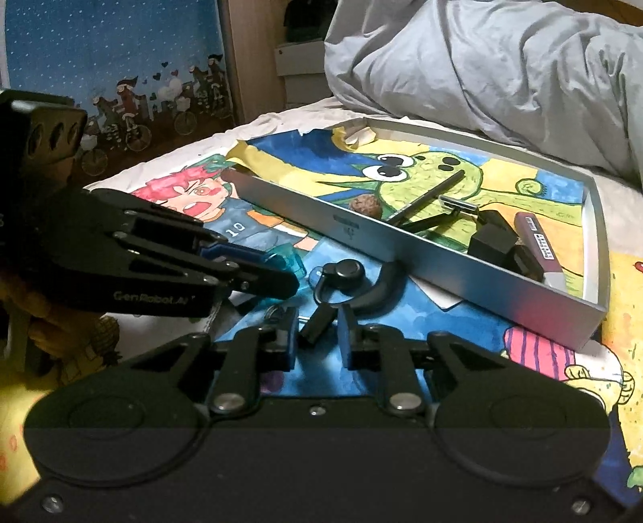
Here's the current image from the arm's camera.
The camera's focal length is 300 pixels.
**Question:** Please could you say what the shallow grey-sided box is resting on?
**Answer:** The shallow grey-sided box is resting on a colourful cartoon-print fabric.

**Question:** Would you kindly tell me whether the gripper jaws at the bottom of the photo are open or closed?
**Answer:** The gripper jaws at the bottom are open, with a gap between them.

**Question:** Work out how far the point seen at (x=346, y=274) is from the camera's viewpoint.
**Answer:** Approximately 18.9 cm.

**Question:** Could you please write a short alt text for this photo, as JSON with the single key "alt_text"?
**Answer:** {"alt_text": "Black robotic grippers over a bed with a colourful cartoon-print cover and assorted small items."}

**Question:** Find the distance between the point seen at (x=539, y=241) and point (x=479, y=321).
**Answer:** Approximately 8.7 cm.

